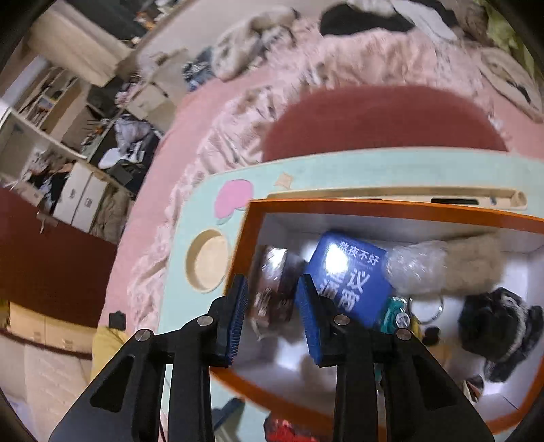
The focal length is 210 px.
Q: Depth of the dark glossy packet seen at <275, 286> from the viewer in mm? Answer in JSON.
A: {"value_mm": 131}
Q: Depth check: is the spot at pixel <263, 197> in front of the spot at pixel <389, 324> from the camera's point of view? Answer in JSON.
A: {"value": false}
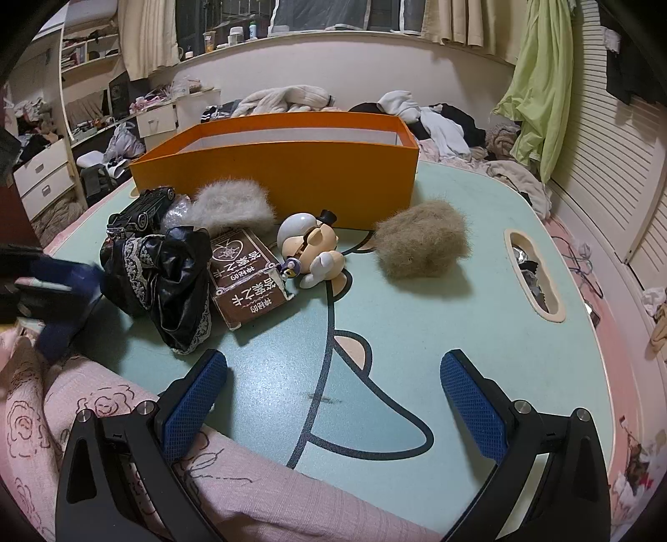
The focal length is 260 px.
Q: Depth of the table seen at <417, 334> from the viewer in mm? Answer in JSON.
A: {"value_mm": 123}
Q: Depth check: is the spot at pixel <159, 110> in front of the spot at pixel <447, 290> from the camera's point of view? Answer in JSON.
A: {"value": false}
